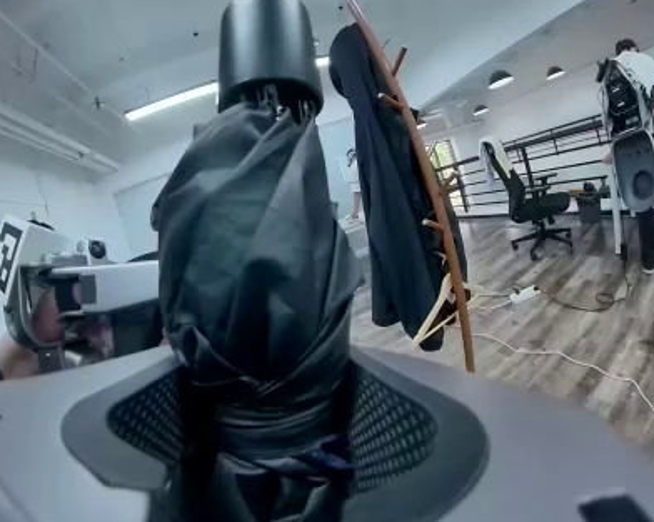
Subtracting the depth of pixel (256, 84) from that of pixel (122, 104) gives 2.46 meters.
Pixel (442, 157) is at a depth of 4.73 meters.
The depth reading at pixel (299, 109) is 0.09 meters.
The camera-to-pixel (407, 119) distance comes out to 0.71 meters.
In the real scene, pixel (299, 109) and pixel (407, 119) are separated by 0.77 meters, point to point.
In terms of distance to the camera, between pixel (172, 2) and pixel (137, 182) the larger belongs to pixel (137, 182).
